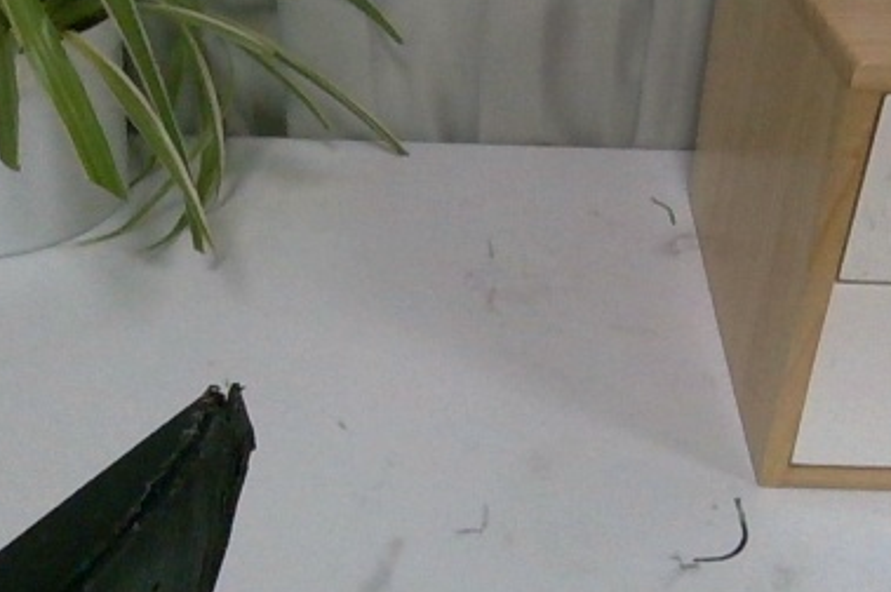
Distance of the little curled scrap at (744,534) from the gripper fingertips?
Options: 341 mm | 158 mm | 736 mm
341 mm

